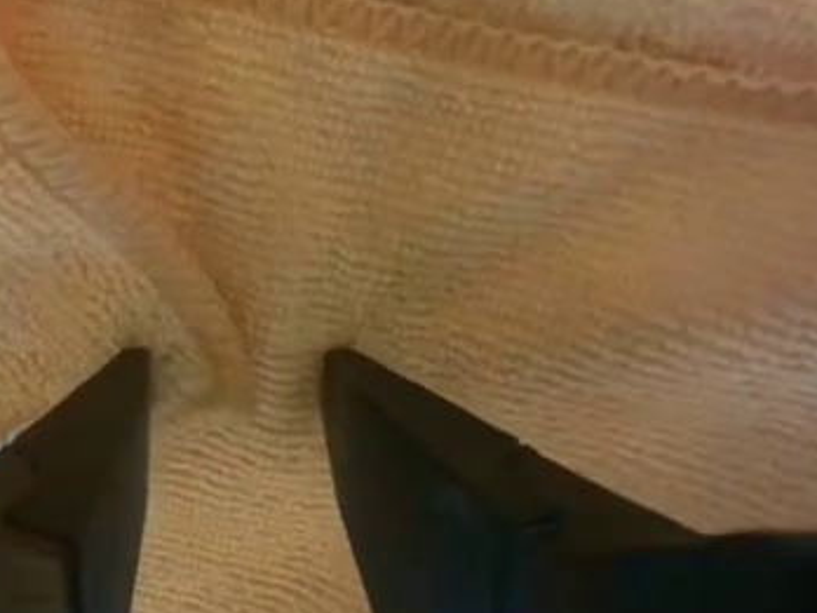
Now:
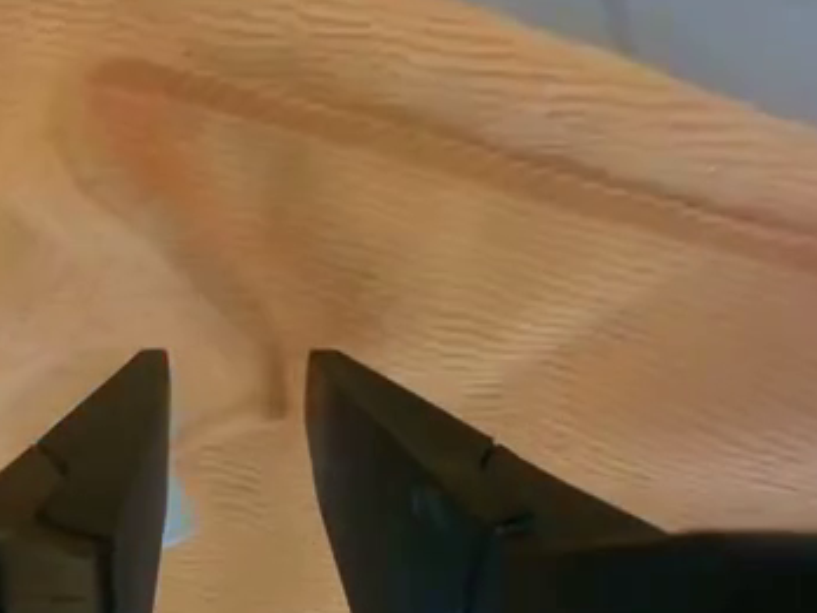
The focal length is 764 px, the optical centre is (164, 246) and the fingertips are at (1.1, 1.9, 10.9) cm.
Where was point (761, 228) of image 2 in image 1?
[738, 75]
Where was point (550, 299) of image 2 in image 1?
[484, 187]
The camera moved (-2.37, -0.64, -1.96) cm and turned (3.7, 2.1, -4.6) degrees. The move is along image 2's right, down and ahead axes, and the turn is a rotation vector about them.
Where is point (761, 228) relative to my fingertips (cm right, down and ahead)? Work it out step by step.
In image 1: (738, 75)
Lens distortion: small
With the camera's turn undone = (738, 75) rotated by (-3.7, -2.1, 4.6) degrees = (699, 173)
Parallax in x = 699 − 761 = -62 px
Pixels from centre = 699 − 164 = 535 px
Depth = (focal length × move right − pixels from centre × move ahead) ÷ parallax = (764 × (-2.37) − 535 × (-1.96)) ÷ (-62) = (-1810.68 − (-1048.6)) ÷ (-62) = -762.08 ÷ (-62) = 12.3 cm
Right of the camera ≈ 9.8 cm
Down from the camera ≈ -0.3 cm
Offset = (right, down, depth) − fingertips = (9.8, -0.3, 12.3) − (1.1, 1.9, 10.9) = (8.7, -2.2, 1.4) cm
Between the fingers? no
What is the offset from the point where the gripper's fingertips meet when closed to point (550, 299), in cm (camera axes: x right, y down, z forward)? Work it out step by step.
In image 1: (484, 187)
Lens distortion: small
With the camera's turn undone = (484, 187) rotated by (-3.7, -2.1, 4.6) degrees = (453, 261)
Parallax in x = 453 − 550 = -97 px
Pixels from centre = 453 − 164 = 289 px
Depth = (focal length × move right − pixels from centre × move ahead) ÷ parallax = (764 × (-2.37) − 289 × (-1.96)) ÷ (-97) = (-1810.68 − (-566.44)) ÷ (-97) = -1244.24 ÷ (-97) = 12.8 cm
Right of the camera = (x − centre x) × depth ÷ focal length = (550 − 164) × 12.8 ÷ 764 = 6.5 cm
Down from the camera = (y − centre y) × depth ÷ focal length = (299 − 246) × 12.8 ÷ 764 = 0.9 cm
Offset = (right, down, depth) − fingertips = (6.5, 0.9, 12.8) − (1.1, 1.9, 10.9) = (5.4, -1.0, 1.9) cm
Between the fingers? no
